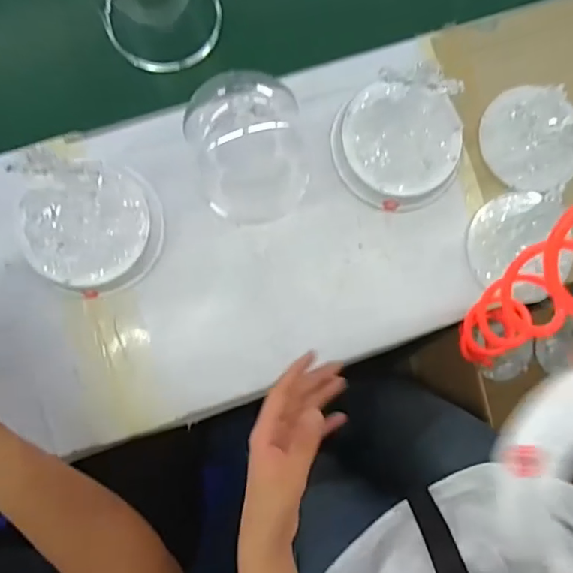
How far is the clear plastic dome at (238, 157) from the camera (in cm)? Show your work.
Opposite edges: (245, 71), (245, 224)
Real size: about 16.1 cm
Apparent size = 224 - 71 = 153 px
Focal length: about 540 px
Depth = focal length * real size / apparent size = 540 * 16.1 / 153 = 56.8 cm
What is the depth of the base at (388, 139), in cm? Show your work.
Opposite edges: (394, 71), (394, 211)
Real size: about 15.8 cm
Apparent size = 211 - 71 = 140 px
Depth = focal length * real size / apparent size = 540 * 15.8 / 140 = 60.9 cm
